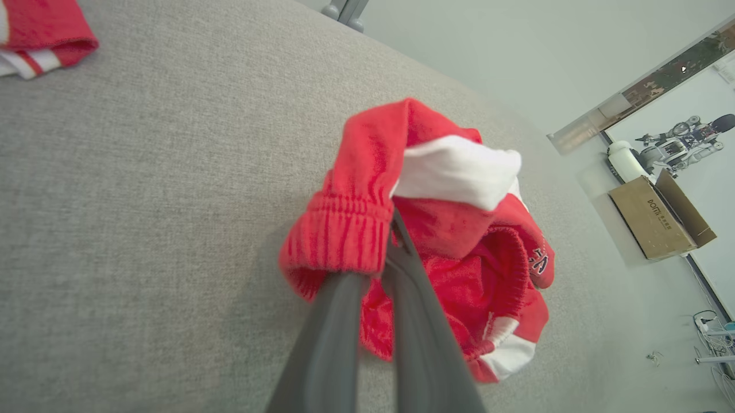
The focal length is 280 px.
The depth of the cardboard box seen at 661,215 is 1899mm.
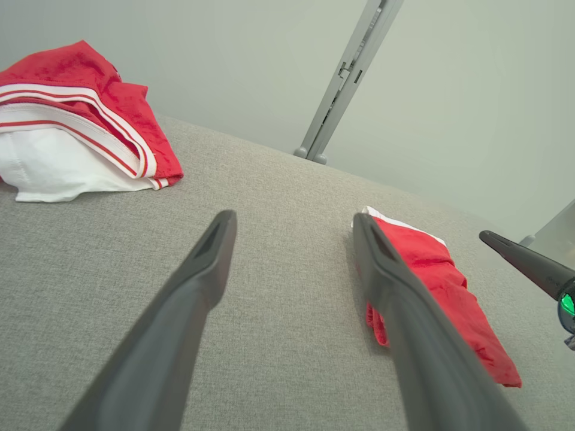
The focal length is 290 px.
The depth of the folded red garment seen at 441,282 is 327mm.
